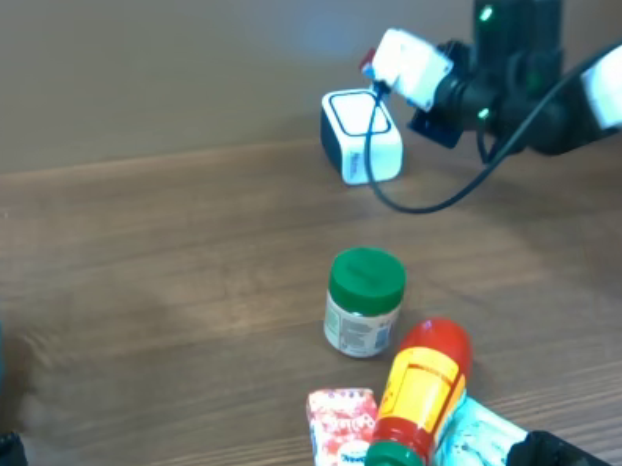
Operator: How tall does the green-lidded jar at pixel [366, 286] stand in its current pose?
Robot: 8.3cm.
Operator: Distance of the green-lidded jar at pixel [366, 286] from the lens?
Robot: 43.5cm.
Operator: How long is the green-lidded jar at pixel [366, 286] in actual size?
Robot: 9.8cm.
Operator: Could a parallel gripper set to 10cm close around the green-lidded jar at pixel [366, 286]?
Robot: Yep.
